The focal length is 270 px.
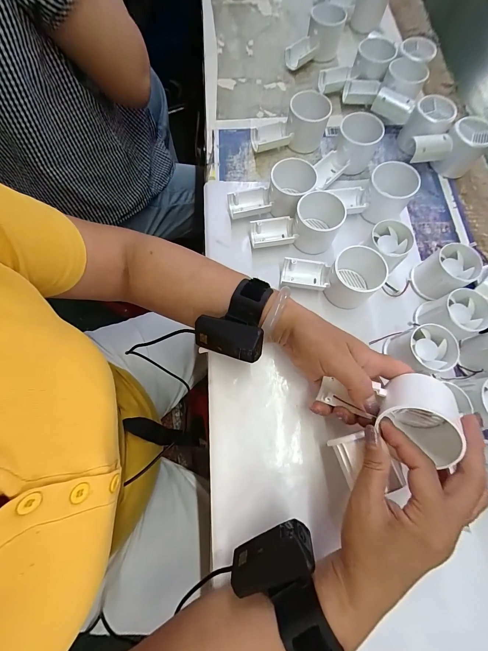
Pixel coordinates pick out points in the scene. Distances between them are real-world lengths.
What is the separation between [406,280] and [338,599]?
0.336m

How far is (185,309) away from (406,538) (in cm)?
27.2

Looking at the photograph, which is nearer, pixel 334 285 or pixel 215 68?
pixel 334 285

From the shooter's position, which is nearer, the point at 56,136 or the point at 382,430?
the point at 382,430

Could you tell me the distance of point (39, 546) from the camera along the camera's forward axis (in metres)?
0.169

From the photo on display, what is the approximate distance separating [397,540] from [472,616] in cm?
16.8

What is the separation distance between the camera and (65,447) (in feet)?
0.642

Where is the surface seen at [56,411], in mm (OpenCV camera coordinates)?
(-133, 61, 196)

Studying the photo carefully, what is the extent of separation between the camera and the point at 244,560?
0.229 m

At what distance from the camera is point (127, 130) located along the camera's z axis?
0.511 meters

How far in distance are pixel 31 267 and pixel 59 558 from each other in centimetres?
20.5

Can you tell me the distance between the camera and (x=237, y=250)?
38.0 centimetres

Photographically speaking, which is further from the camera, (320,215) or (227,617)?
(320,215)

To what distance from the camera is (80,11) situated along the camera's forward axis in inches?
12.91

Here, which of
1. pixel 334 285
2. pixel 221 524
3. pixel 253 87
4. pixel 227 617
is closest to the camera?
pixel 227 617

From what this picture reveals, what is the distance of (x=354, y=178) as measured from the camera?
42.1cm

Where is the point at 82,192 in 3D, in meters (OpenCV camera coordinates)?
(-0.288, -0.237, 0.489)

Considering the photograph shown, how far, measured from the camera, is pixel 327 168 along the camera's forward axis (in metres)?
0.405

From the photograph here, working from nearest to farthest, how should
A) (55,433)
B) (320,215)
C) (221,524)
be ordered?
1. (55,433)
2. (221,524)
3. (320,215)

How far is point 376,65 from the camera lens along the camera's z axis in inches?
16.99

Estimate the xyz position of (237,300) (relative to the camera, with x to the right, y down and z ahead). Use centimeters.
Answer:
(-0.7, -2.6, 28.4)

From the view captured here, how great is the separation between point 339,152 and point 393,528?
0.440 metres
